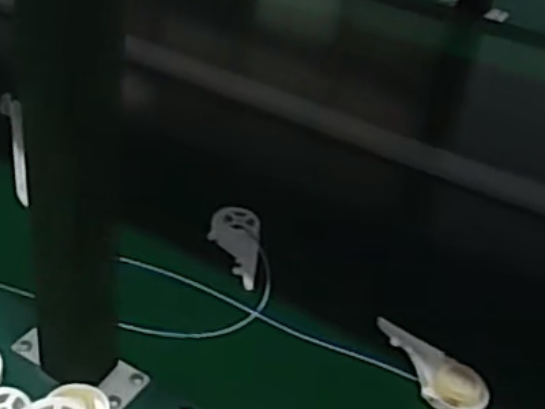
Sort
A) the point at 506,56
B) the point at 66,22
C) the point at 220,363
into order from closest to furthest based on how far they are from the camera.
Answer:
the point at 66,22 → the point at 220,363 → the point at 506,56

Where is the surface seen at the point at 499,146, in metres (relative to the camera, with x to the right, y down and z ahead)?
(0.576, -0.149, 2.051)

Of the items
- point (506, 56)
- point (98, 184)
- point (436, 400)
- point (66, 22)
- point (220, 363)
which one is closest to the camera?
point (66, 22)

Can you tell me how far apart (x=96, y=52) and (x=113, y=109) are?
0.035 meters

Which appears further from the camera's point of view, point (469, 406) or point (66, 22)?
point (469, 406)

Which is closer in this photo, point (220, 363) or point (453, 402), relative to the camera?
point (453, 402)

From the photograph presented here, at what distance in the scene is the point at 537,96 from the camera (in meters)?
1.910

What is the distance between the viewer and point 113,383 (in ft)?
1.776

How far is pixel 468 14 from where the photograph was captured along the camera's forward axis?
1235mm

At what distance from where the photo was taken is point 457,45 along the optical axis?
4.183 feet

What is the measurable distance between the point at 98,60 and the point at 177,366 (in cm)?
50.3

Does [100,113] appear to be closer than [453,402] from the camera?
Yes

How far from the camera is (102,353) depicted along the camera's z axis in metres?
0.535

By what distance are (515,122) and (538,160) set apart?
13.9 cm

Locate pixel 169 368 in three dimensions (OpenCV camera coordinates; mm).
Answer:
(-113, 180, 844)

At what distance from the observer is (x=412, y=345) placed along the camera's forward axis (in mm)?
603

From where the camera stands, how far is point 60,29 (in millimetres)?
394

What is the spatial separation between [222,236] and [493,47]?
1349mm

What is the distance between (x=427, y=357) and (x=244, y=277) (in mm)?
164

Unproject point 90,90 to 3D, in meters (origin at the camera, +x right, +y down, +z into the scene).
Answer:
(-0.099, -0.062, 0.415)

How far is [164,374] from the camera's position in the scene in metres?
0.840

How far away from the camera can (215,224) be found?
0.705 metres

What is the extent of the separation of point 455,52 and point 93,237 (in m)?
0.959
